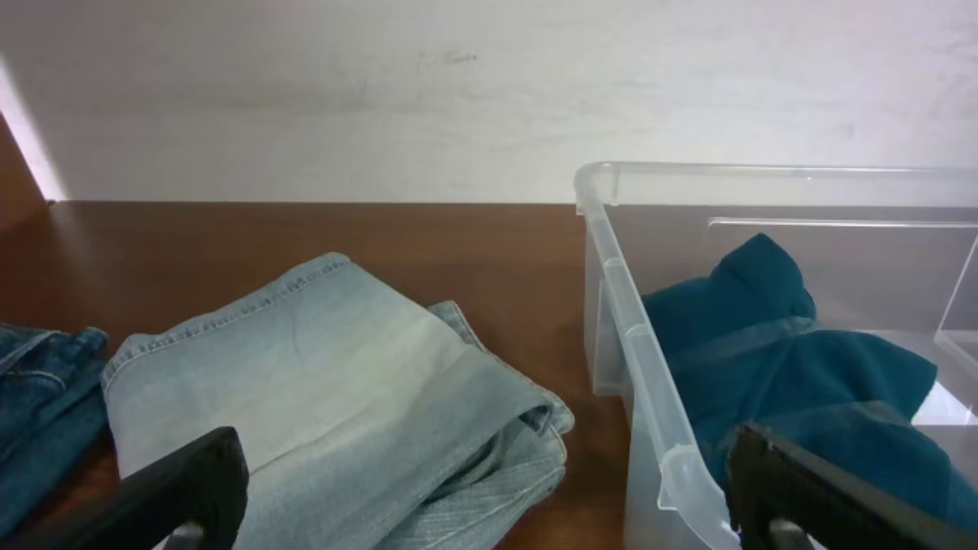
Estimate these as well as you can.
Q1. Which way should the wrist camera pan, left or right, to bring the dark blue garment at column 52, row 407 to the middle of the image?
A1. Left.

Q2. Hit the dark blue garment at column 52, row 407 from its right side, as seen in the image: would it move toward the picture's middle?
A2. No.

